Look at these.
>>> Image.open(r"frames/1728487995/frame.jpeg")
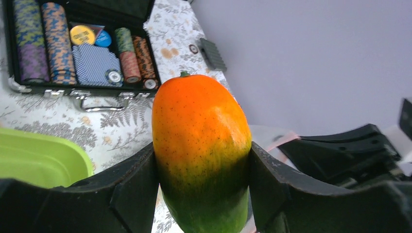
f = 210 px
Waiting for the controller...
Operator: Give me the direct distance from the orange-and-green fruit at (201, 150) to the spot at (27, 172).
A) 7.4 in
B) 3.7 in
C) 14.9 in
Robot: C
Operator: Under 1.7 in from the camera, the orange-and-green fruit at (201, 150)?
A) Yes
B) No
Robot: B
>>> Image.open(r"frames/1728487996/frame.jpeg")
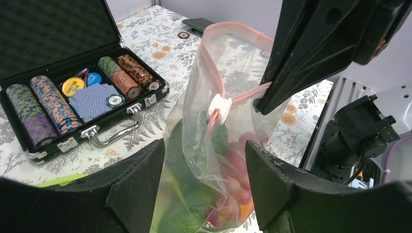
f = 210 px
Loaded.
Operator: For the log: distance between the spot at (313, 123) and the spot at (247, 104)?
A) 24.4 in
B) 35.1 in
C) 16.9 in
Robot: C
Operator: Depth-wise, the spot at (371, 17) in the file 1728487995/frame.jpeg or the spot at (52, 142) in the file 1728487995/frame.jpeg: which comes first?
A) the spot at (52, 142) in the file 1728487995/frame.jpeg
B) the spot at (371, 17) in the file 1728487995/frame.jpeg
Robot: A
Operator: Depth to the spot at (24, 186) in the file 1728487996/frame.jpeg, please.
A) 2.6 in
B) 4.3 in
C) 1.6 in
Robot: C
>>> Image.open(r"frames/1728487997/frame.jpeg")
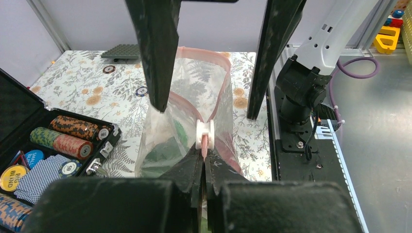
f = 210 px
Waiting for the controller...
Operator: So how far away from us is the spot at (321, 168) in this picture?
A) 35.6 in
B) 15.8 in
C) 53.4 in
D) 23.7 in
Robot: B
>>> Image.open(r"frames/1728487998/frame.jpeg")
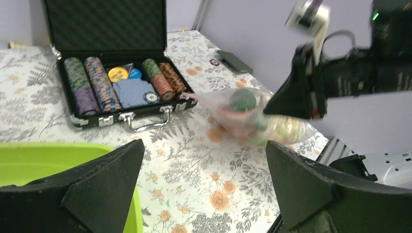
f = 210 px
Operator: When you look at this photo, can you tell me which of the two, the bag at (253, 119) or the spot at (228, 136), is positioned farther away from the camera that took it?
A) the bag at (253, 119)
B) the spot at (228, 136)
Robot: B
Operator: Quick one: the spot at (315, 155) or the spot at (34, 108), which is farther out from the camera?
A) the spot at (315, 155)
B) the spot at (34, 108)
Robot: A
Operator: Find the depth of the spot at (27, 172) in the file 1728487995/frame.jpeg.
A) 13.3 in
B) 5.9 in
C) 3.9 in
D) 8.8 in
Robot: A
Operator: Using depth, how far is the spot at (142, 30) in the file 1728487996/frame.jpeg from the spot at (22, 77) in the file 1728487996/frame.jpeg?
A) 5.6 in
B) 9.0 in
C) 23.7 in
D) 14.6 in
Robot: D
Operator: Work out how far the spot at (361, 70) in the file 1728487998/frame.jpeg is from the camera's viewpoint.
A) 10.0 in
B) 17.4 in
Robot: A
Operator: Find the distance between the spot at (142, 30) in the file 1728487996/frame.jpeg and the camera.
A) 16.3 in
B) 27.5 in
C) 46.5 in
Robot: B
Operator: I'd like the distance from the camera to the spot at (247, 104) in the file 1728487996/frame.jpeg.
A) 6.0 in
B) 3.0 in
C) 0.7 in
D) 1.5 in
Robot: A
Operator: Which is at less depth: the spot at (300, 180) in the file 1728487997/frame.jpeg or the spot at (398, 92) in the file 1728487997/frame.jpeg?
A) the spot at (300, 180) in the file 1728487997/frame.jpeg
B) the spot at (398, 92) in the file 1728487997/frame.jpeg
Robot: A
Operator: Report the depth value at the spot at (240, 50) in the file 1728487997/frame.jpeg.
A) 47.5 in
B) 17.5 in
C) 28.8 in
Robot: C
